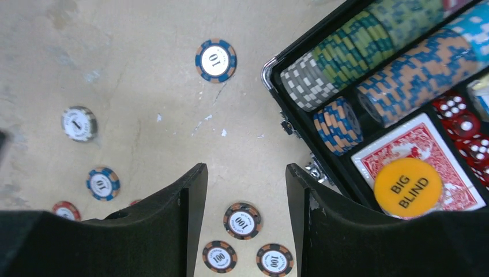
From the end effector fingertips to the yellow BIG BLIND disc it is 0.136 m.
From the end effector fingertips to the red-backed card deck it is 0.149 m.
